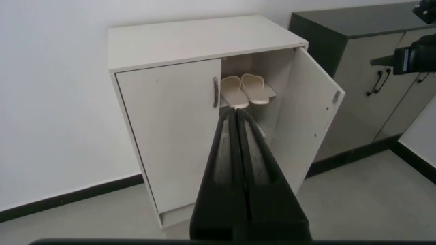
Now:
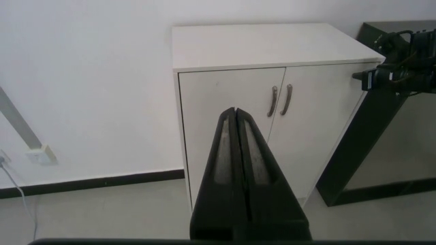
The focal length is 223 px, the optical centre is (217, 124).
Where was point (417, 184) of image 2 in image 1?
[358, 152]
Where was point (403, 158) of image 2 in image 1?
[342, 130]
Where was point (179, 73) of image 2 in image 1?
[116, 73]
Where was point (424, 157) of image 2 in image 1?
[359, 127]
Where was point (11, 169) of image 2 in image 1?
out of view
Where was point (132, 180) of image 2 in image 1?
[92, 193]
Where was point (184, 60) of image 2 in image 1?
[120, 60]
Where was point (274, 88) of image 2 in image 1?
[214, 79]
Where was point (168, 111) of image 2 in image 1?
[119, 115]
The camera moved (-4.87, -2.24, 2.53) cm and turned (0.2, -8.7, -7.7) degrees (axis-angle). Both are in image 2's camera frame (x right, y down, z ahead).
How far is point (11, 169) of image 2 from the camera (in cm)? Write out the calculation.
Same point in image 1: out of view, so can't triangulate
Depth ≈ 106.9 cm
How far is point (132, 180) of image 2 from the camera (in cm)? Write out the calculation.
Same point in image 1: (92, 193)
Lens distortion: small
With the camera's turn undone = (92, 193) rotated by (-0.2, 8.7, 7.7) degrees = (126, 175)
Shift in x = 126 − 132 = -6 px, too small to triangulate
Depth ≈ 125.6 cm
